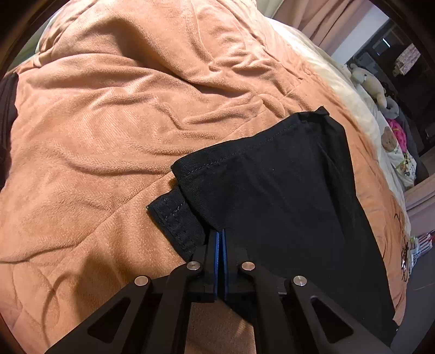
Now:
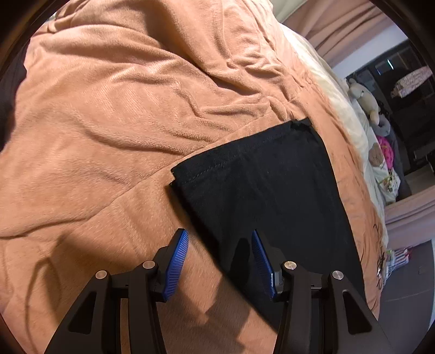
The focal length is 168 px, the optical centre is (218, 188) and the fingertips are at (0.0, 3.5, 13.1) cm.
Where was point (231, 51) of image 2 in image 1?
[213, 53]
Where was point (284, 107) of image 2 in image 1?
[280, 103]
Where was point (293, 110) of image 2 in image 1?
[291, 104]
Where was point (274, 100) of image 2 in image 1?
[268, 97]
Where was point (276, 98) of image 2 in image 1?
[270, 95]
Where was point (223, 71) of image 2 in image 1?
[205, 76]
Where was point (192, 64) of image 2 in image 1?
[171, 75]
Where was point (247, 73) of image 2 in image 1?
[234, 74]
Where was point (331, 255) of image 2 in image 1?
[350, 254]
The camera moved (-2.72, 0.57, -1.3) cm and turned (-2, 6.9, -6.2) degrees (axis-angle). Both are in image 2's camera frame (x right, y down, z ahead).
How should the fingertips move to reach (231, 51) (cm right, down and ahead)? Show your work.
Same point in image 1: (213, 53)
Lens distortion: too large to triangulate
Depth ≈ 18.7 cm
Right of the camera ≈ 2.0 cm
Down from the camera ≈ -20.3 cm
From the fingertips = (right, down, depth) − fingertips = (2.0, -20.3, 18.7) − (0.0, 3.5, 13.1) = (2.0, -23.8, 5.6) cm
Between the fingers? no
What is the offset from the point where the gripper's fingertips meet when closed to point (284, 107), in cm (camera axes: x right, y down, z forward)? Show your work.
Same point in image 1: (280, 103)
Lens distortion: large, but it mostly cancels out here
With the camera's turn undone = (280, 103) rotated by (2, -6.9, 6.2) degrees = (268, 105)
Parallax in x = 268 − 284 = -16 px
Pixels from centre = 268 − 218 = 50 px
Depth = (focal length × move right − pixels from centre × move ahead) / parallax = (168 × (-2.72) − 50 × (-1.3)) / (-16) = (-456.96 − (-65)) / (-16) = -391.96 / (-16) = 24.5 cm
Right of the camera ≈ 11.2 cm
Down from the camera ≈ -13.7 cm
From the fingertips = (right, down, depth) − fingertips = (11.2, -13.7, 24.5) − (0.0, 3.5, 13.1) = (11.2, -17.2, 11.4) cm
Between the fingers? no
